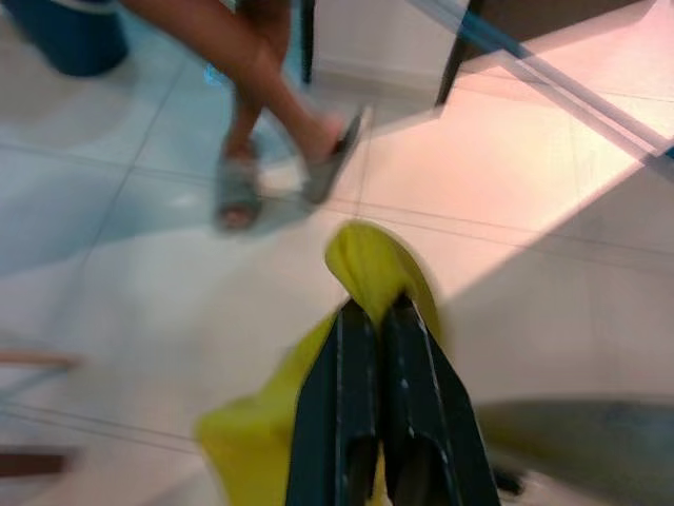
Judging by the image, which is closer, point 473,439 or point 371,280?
point 473,439

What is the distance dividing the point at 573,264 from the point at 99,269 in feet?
3.351

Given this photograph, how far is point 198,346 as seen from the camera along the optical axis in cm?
82.8

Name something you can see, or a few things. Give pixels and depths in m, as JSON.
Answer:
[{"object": "yellow garment", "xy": [369, 265], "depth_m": 0.097}]

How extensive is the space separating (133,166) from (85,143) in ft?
0.436

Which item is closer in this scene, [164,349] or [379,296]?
[379,296]

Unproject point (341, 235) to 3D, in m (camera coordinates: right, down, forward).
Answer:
(0.001, -0.004, 0.106)

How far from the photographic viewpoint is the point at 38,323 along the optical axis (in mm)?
840

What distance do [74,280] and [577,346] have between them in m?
1.035

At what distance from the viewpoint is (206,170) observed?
975mm

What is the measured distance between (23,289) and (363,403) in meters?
1.016

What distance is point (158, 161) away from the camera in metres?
0.975

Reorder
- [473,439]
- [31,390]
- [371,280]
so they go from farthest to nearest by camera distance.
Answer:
[31,390] → [371,280] → [473,439]

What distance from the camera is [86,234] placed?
35.38 inches

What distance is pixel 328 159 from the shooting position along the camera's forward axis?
842 millimetres

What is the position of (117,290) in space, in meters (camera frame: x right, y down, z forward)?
(-0.445, 0.078, 0.861)

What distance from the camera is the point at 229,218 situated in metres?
0.909

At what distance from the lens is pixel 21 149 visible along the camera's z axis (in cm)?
97.6
